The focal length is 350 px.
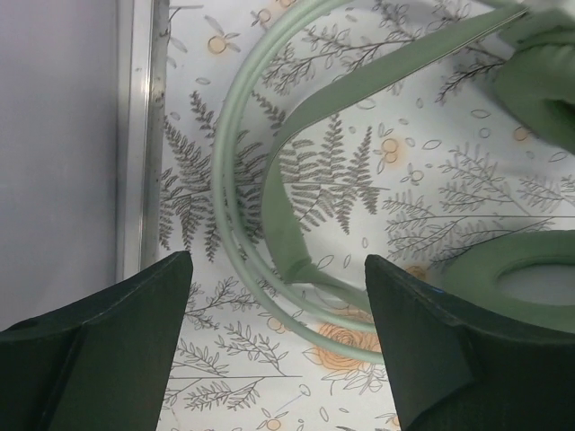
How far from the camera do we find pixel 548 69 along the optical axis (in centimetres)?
14.8

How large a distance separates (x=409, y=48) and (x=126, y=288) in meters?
0.17

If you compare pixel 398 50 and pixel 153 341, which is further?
pixel 398 50

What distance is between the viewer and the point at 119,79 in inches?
7.02

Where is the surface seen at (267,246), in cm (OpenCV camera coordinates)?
(-0.7, 1.6, 20.0)

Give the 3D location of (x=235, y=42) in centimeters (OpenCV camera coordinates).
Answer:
(-2.3, -8.9, 17.7)

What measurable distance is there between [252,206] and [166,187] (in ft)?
0.16

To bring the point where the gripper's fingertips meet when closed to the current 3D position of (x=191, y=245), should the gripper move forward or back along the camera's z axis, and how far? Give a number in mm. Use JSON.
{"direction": "forward", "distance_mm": 52}

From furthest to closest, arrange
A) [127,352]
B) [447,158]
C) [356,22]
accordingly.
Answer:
[447,158]
[356,22]
[127,352]

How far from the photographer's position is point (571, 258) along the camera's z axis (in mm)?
191

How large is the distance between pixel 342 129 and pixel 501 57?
96 millimetres

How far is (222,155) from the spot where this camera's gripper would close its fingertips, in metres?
0.07

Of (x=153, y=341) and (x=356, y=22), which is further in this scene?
(x=356, y=22)

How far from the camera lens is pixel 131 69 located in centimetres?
17.9

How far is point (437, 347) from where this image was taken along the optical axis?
0.08 metres

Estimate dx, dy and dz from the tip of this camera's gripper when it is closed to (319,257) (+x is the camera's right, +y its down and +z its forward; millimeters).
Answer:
(25, 5, 61)

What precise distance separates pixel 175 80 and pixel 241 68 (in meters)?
0.03

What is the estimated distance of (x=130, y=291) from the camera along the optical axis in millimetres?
99

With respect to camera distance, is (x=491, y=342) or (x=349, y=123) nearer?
(x=491, y=342)

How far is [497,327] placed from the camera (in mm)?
73

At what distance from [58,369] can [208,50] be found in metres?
0.16

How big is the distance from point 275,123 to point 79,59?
0.09m

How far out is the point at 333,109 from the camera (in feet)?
0.60

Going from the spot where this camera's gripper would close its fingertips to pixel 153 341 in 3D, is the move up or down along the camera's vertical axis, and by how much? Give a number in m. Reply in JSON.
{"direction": "down", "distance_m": 0.020}

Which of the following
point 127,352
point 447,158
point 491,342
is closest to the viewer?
point 491,342

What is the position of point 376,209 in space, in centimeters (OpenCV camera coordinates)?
(5.6, -0.5, 20.6)

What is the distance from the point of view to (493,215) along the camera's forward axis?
8.39 inches
